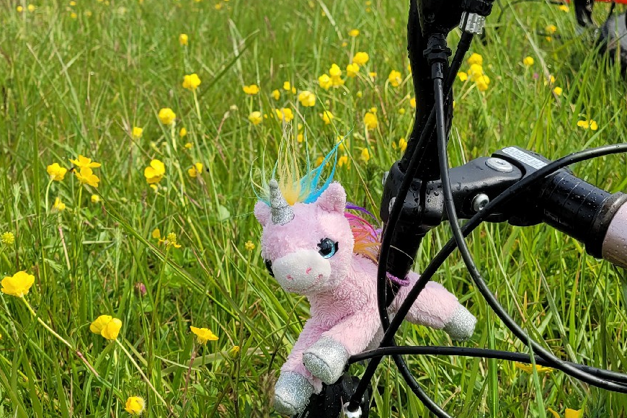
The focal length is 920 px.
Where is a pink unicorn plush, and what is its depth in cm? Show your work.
Position in the image: (336, 285)
Edge pixels: (297, 183), (359, 349)
Apparent span = sqrt((359 - 297)**2 + (349 - 183)**2) = 177 px
True span ~ 9.7 cm
Depth = focal length * true span / apparent span = 920 * 9.7 / 177 = 50.4 cm
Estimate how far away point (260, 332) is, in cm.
70.2
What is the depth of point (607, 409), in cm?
61.1
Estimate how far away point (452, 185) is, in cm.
49.4
